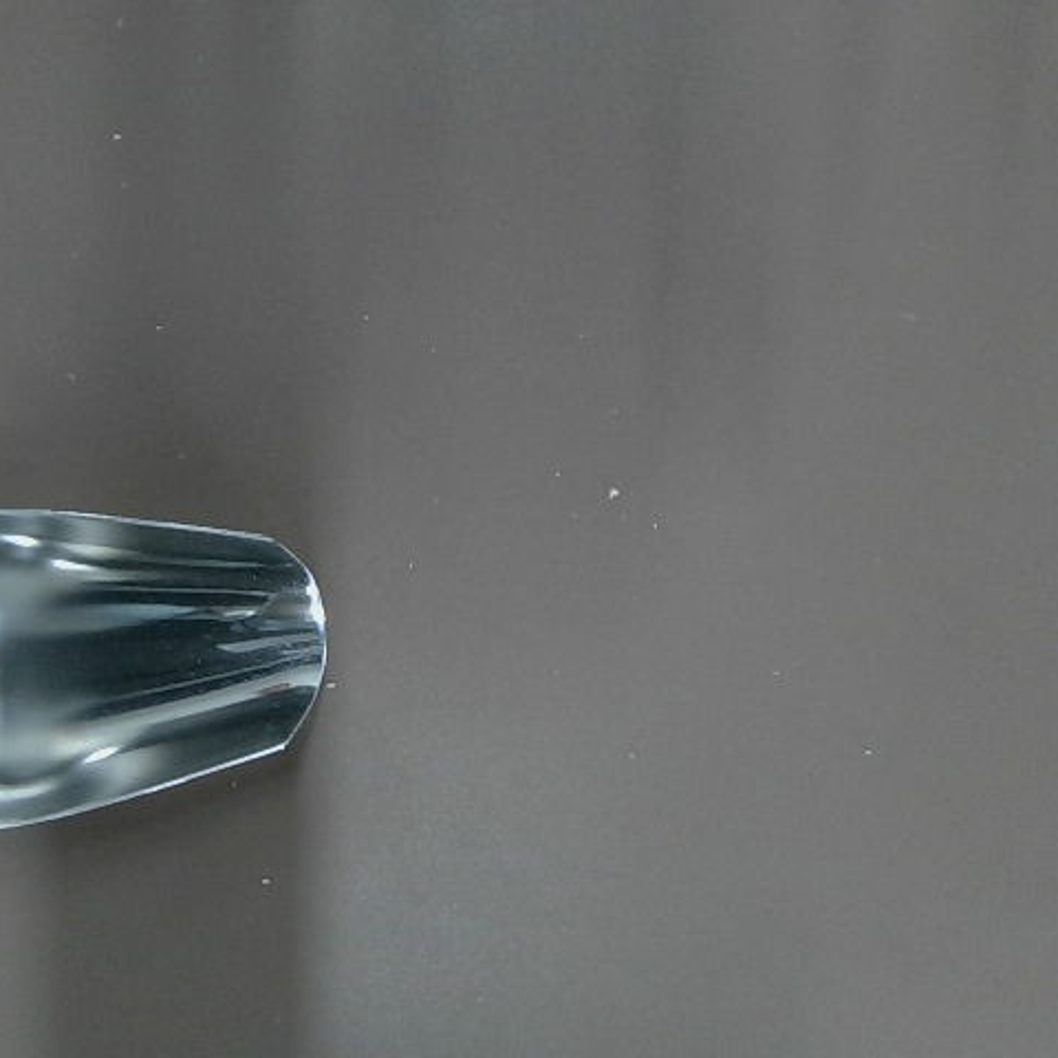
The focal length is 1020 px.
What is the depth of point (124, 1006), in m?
0.35
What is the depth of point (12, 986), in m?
0.35
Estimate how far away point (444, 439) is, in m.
0.34
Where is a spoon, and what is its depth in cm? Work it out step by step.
Pixel: (29, 666)
Endpoints: (12, 512), (12, 825)
Size in pixels = 825 - 512 = 313 px
Physical size ≈ 9.6 cm
Depth = focal length × physical size / size in pixels = 1020 × 9.6 / 313 = 31.3 cm
